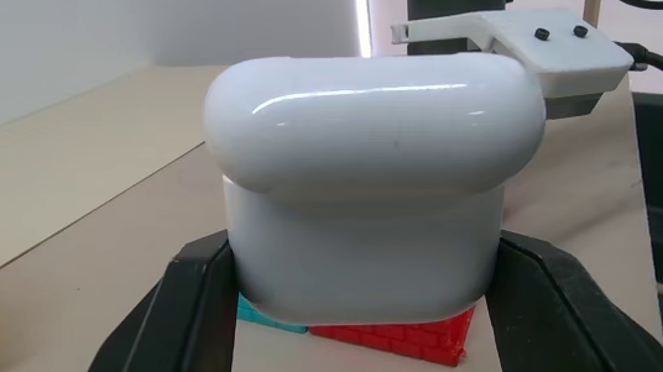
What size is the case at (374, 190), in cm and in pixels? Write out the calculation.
Physical size ≈ 4.7 cm
Opposite edges: (224, 194), (504, 188)
Size in pixels = √((504 − 224)² + (194 − 188)²) = 280 px
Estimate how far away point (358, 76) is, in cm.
7.2
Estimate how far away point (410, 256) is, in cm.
8.5
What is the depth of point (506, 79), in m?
0.070
